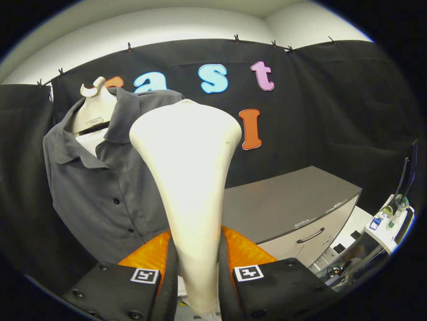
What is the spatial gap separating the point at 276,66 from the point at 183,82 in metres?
0.924

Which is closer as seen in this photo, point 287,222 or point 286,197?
point 287,222

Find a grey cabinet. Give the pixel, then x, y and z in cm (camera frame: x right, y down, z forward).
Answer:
[289, 205], at (37.6, 24.6, 68.3)

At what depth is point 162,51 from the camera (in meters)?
0.909

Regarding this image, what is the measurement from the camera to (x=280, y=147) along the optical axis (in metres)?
1.361

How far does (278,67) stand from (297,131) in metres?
0.743

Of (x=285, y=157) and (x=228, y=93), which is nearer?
(x=228, y=93)

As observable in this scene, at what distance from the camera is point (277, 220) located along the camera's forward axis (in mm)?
604

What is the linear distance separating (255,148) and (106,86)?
4.260 ft

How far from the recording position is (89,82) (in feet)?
2.575

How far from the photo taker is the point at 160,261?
0.253ft

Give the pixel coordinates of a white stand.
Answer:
(389, 222)

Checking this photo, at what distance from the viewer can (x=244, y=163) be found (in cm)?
128.0

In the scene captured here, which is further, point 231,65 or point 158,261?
point 231,65

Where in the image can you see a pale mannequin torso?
(92, 110)

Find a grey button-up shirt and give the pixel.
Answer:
(96,185)

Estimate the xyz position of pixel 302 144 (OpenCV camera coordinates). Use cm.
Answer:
(88.9, -18.4, 139.5)

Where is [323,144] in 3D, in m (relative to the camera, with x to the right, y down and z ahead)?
(1.006, -0.170, 1.184)

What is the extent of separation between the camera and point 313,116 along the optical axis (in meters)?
1.195

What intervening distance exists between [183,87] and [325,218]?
1.217 meters

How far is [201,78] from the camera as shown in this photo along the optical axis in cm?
103.7

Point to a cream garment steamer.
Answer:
(188, 177)
